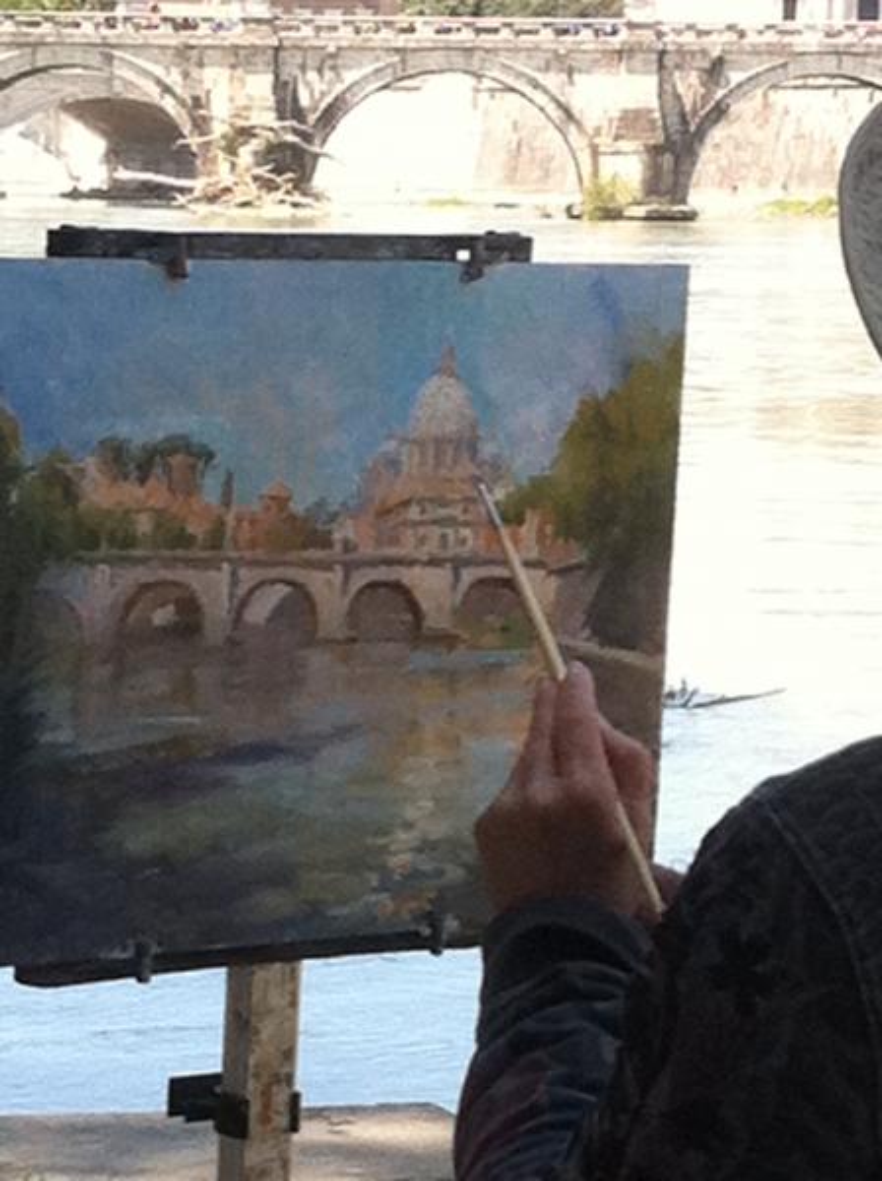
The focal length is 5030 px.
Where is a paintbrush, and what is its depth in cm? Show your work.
Location: (562, 674)
Opposite edges: (479, 477), (660, 914)
Span in pixels = √((660 - 479)² + (914 - 477)²) = 473 px
Physical span ≈ 22.7 cm
Distance = focal length · physical span / span in pixels = 5030 · 22.7 / 473 = 241.4 cm
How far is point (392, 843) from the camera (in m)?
3.365
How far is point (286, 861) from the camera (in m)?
3.326
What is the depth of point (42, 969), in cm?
322.0
